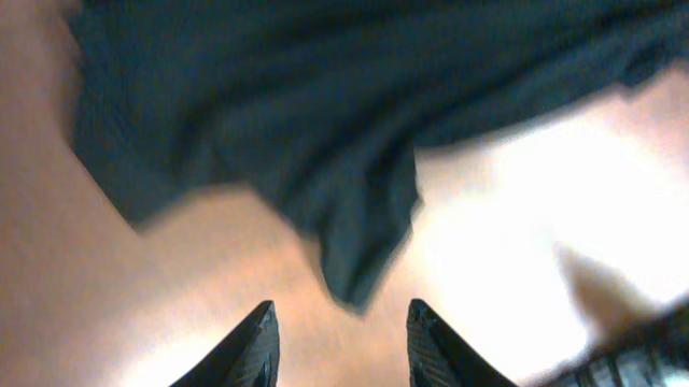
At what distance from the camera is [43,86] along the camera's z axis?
0.289m

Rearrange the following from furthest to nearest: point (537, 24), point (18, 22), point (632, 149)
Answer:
point (632, 149) → point (537, 24) → point (18, 22)

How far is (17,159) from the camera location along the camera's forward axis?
29.7 centimetres

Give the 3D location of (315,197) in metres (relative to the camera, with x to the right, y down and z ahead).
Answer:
(-0.029, 0.003, 0.341)

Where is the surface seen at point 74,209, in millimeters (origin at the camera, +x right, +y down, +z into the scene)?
(-245, 13, 313)

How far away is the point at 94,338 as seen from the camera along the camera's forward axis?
1.112 feet

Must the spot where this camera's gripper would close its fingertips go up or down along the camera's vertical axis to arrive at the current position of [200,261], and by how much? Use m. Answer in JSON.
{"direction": "down", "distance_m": 0.033}

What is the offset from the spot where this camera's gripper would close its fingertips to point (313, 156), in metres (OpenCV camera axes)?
(-0.030, -0.070, 0.241)

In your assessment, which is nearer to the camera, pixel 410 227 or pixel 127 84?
pixel 127 84

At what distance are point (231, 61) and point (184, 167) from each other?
10.5 cm

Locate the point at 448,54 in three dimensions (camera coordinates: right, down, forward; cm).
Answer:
(10.1, -13.8, 34.3)

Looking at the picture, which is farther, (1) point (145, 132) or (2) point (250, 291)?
(2) point (250, 291)

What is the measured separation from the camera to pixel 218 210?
33.5cm

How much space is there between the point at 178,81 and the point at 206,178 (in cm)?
9.0

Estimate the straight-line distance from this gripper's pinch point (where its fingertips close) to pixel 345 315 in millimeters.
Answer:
302

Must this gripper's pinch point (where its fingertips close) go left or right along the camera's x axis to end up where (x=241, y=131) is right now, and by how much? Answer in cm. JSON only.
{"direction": "left", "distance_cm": 9.5}

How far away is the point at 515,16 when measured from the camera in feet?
1.140

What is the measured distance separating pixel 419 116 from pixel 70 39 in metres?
0.312

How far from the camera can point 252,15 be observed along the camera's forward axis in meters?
0.307

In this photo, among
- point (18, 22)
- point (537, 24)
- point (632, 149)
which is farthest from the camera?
point (632, 149)

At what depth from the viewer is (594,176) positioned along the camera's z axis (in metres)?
0.401

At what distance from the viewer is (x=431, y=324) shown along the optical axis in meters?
0.076

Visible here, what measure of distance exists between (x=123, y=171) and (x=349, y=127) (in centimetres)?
21.1

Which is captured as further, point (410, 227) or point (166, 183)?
point (410, 227)

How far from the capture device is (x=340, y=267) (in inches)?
14.38

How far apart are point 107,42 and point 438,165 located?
32.2 centimetres

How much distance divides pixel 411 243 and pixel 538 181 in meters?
0.161
